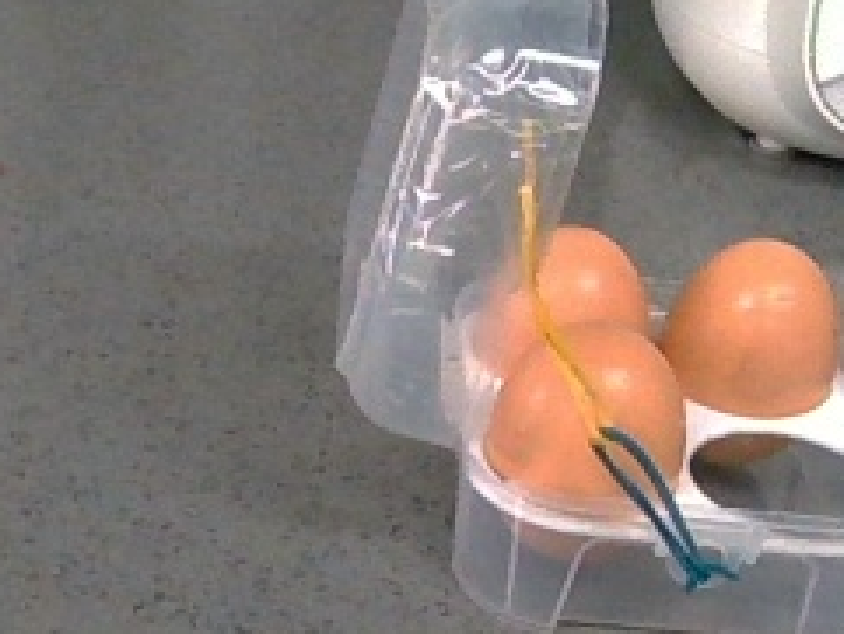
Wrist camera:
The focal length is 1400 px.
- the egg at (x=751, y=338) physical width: 41 mm
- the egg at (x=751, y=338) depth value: 327 mm
